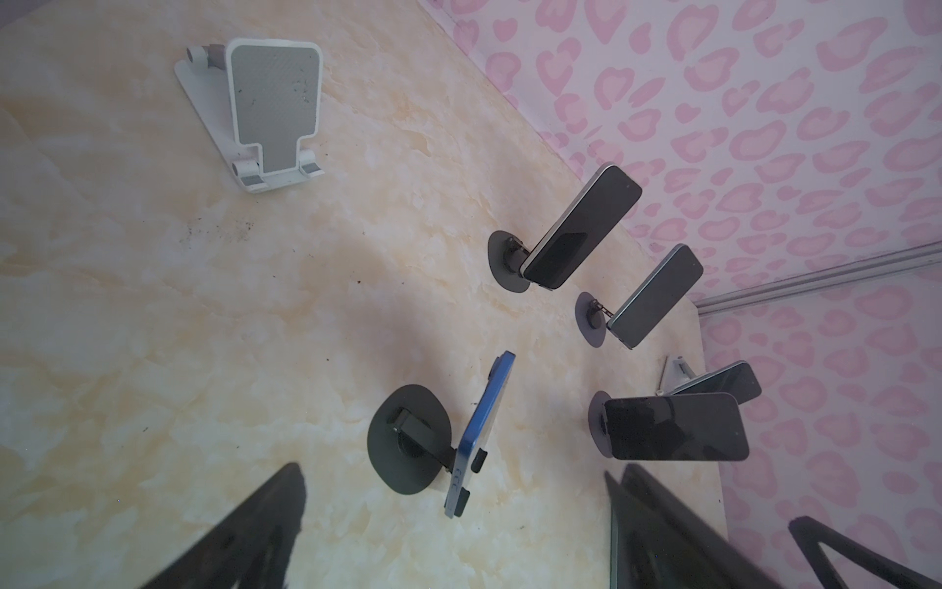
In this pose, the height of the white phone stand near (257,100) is 9.7cm.
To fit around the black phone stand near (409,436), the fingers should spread 8.2cm.
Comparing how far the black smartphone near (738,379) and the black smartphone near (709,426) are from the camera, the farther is the black smartphone near (738,379).
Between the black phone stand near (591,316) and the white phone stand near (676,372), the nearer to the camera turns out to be the black phone stand.
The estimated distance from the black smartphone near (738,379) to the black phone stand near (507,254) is 47.6cm.
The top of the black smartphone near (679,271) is 14.7cm above the table.
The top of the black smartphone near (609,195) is 16.0cm above the table.
